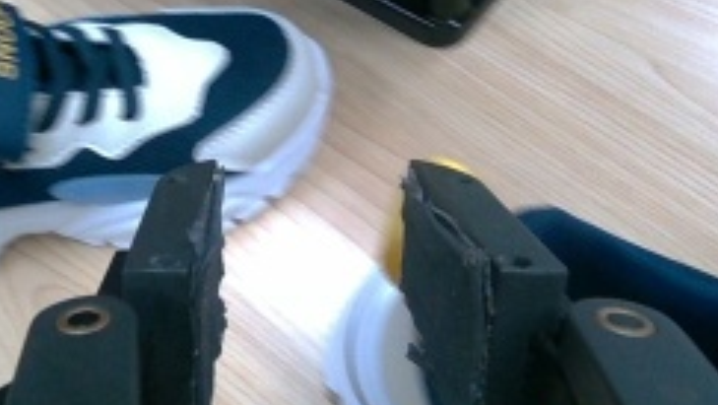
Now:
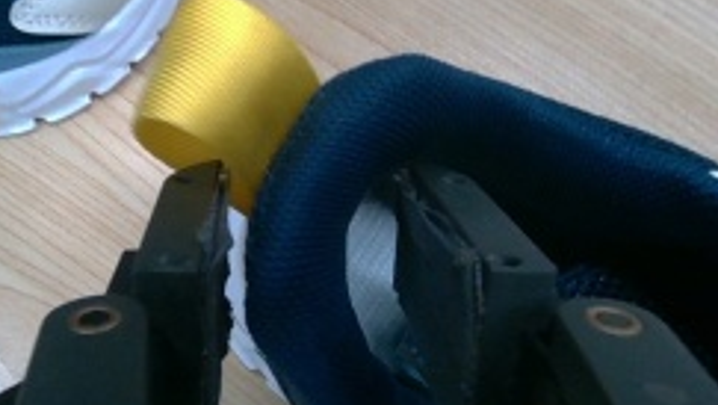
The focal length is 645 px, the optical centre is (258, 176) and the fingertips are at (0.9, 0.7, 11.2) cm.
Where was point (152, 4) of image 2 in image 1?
[291, 154]
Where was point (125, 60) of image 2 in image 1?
[263, 195]
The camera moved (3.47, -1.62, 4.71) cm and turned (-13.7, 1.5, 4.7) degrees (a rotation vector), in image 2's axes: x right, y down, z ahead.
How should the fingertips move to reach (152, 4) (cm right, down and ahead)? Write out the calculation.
Same point in image 1: (291, 154)
Lens distortion: small
Without the rotation = (291, 154) rotated by (13.7, -1.5, -4.7) degrees = (266, -7)
Shift in x = 266 - 152 = 114 px
Pixels from centre = 266 - 258 = 8 px
Depth = (focal length × move right - pixels from centre × move ahead) / shift = (645 × 3.47 - 8 × 4.71) / 114 = (2238.15 - 37.68) / 114 = 2200.47 / 114 = 19.3 cm
Right of the camera = (x - centre x) × depth / focal length = (152 - 258) × 19.3 / 645 = -3.2 cm
Down from the camera = (y - centre y) × depth / focal length = (4 - 176) × 19.3 / 645 = -5.1 cm
Offset = (right, down, depth) - fingertips = (-3.2, -5.1, 19.3) - (0.9, 0.7, 11.2) = (-4.1, -5.8, 8.1) cm
Between the fingers? no
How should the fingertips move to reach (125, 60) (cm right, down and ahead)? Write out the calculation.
Same point in image 1: (263, 195)
Lens distortion: small
Without the rotation = (263, 195) rotated by (13.7, -1.5, -4.7) degrees = (241, 39)
Shift in x = 241 - 125 = 116 px
Pixels from centre = 241 - 258 = -17 px
Depth = (focal length × move right - pixels from centre × move ahead) / shift = (645 × 3.47 - (-17) × 4.71) / 116 = (2238.15 - (-80.07)) / 116 = 2318.22 / 116 = 20.0 cm
Right of the camera = (x - centre x) × depth / focal length = (125 - 258) × 20.0 / 645 = -4.1 cm
Down from the camera = (y - centre y) × depth / focal length = (60 - 176) × 20.0 / 645 = -3.6 cm
Offset = (right, down, depth) - fingertips = (-4.1, -3.6, 20.0) - (0.9, 0.7, 11.2) = (-5.0, -4.3, 8.8) cm
Between the fingers? no
